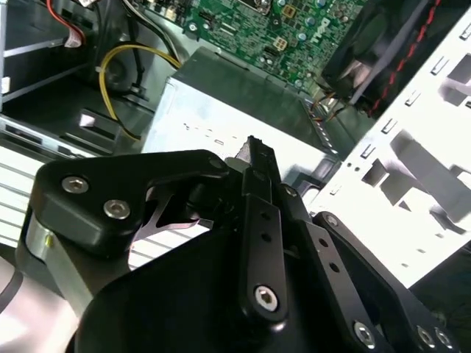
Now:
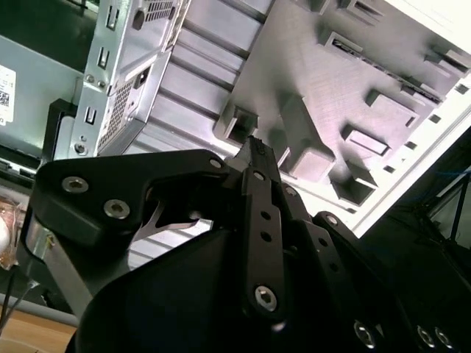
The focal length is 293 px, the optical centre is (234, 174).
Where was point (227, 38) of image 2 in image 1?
hidden
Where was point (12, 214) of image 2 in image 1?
hidden
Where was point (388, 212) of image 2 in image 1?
hidden
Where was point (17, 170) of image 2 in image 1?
hidden
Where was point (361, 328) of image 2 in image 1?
on the gripper
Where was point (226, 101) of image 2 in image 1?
hidden
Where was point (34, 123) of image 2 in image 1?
hidden
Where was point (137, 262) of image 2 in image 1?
hidden
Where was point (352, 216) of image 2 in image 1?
[439, 240]
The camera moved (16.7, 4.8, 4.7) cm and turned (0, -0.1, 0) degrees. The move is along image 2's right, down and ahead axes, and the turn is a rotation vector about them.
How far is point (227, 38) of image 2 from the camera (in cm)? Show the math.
In image 1: hidden, so can't triangulate
Depth ≈ 30.9 cm
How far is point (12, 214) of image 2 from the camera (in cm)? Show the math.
In image 1: hidden, so can't triangulate
Depth ≈ 44.2 cm
